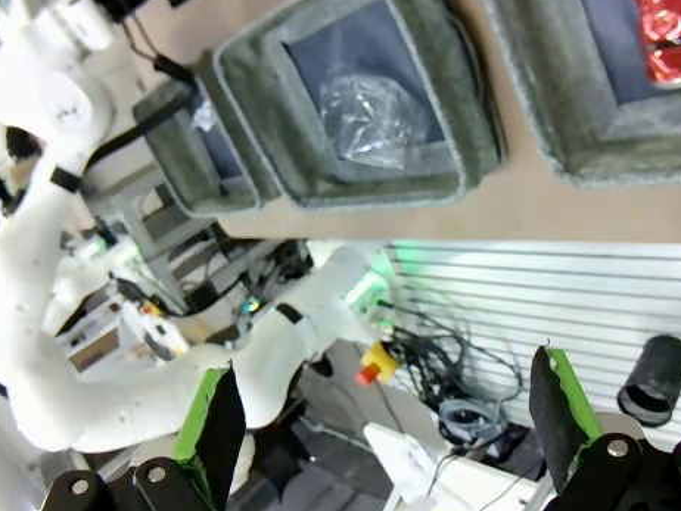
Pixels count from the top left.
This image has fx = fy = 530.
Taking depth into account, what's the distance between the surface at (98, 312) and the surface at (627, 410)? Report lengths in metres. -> 4.058 m
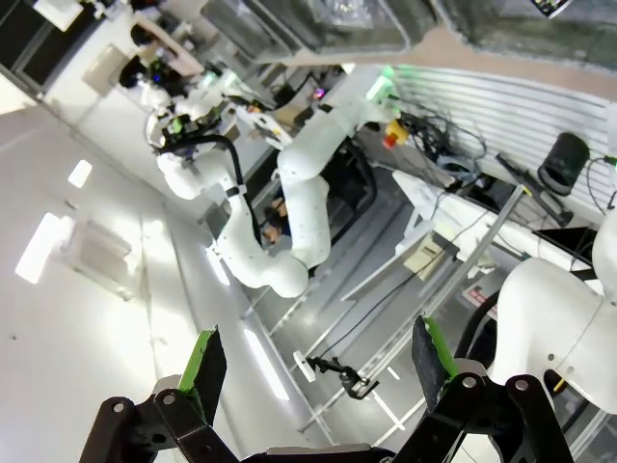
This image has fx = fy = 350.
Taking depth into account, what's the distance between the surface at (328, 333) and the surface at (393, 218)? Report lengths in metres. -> 1.770 m
